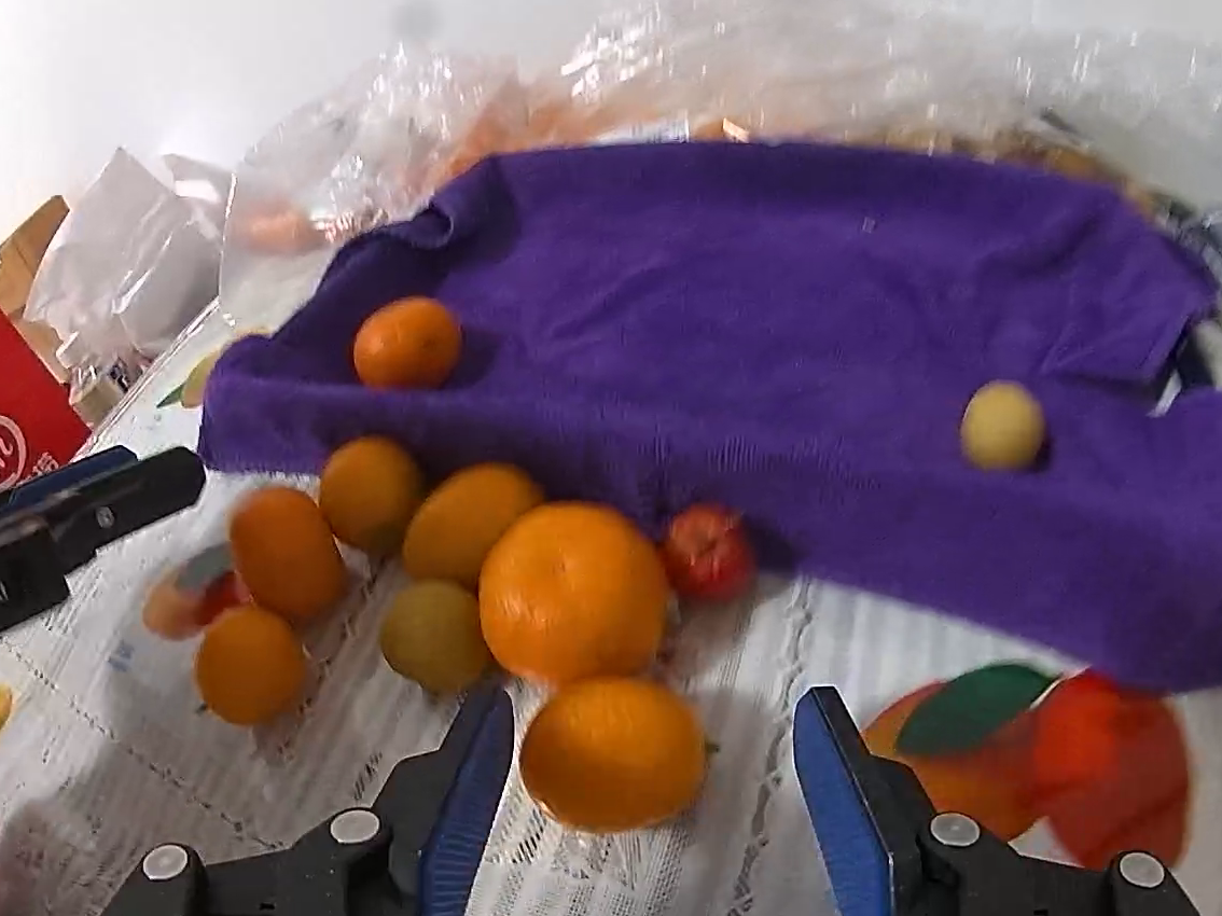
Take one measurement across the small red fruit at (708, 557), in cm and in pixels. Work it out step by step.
Actual size ≈ 2.3 cm
Opposite edges: (690, 508), (725, 601)
Apparent size = √((725 − 690)² + (601 − 508)²) = 99 px
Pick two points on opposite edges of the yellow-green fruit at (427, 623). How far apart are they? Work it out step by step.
Actual size ≈ 2.8 cm
Opposite edges: (416, 582), (448, 695)
Apparent size = √((448 − 416)² + (695 − 582)²) = 117 px
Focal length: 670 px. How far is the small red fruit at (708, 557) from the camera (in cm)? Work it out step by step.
Depth = focal length × actual size / apparent size = 670 × 2.3 / 99 = 15.6 cm
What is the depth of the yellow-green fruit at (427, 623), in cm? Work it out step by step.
Depth = focal length × actual size / apparent size = 670 × 2.8 / 117 = 16.0 cm
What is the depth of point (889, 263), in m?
0.236
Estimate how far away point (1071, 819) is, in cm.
11.0
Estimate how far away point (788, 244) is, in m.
0.259
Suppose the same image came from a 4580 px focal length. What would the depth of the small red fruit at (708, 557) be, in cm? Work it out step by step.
Depth = focal length × actual size / apparent size = 4580 × 2.3 / 99 = 106.4 cm
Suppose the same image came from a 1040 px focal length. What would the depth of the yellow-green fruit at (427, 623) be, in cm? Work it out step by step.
Depth = focal length × actual size / apparent size = 1040 × 2.8 / 117 = 24.9 cm
